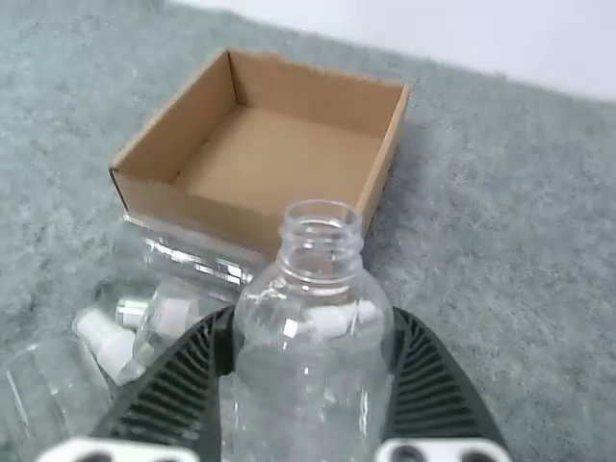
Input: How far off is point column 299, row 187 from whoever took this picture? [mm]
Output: 321 millimetres
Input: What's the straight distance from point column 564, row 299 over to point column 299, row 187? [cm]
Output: 18.9 centimetres
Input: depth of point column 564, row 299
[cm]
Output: 26.8 centimetres
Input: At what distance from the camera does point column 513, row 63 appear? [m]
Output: 0.415 metres
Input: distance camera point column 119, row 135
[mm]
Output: 358 millimetres
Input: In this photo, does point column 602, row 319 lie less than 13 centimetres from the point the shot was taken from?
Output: no
